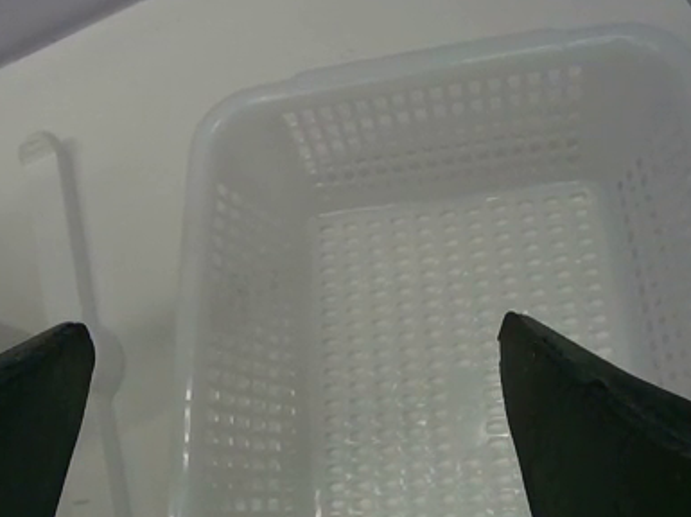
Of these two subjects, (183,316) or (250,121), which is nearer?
(183,316)

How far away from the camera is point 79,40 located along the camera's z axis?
57.9 cm

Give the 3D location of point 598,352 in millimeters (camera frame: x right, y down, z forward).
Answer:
(141, 52, 401)

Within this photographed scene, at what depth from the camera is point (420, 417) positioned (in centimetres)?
41.1

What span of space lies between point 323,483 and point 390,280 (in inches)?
5.00

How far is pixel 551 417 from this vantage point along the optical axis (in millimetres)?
118

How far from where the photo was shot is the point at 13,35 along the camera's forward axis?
57.6 cm

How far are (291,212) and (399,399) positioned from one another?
133 mm

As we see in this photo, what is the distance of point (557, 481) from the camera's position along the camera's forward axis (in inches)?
4.56

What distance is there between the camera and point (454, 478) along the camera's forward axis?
39.6 cm

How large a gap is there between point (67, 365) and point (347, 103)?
283 mm

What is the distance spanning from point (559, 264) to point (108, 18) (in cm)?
41.4

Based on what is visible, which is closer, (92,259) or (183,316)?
(183,316)

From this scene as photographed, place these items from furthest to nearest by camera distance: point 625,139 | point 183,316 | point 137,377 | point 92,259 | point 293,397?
point 92,259 → point 137,377 → point 293,397 → point 625,139 → point 183,316

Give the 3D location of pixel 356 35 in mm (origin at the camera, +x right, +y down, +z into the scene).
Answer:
(8, -164, 517)

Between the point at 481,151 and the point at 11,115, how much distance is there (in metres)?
0.388

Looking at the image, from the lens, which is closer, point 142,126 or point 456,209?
point 456,209

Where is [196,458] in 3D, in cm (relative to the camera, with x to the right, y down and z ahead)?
(-7.0, 9.3, 33.0)

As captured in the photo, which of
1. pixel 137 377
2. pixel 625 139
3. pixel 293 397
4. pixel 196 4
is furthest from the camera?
pixel 196 4

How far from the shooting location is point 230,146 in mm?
395

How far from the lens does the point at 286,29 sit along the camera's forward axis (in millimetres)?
533

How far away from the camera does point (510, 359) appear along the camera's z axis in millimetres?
142

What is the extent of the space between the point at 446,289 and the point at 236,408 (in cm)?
14.7
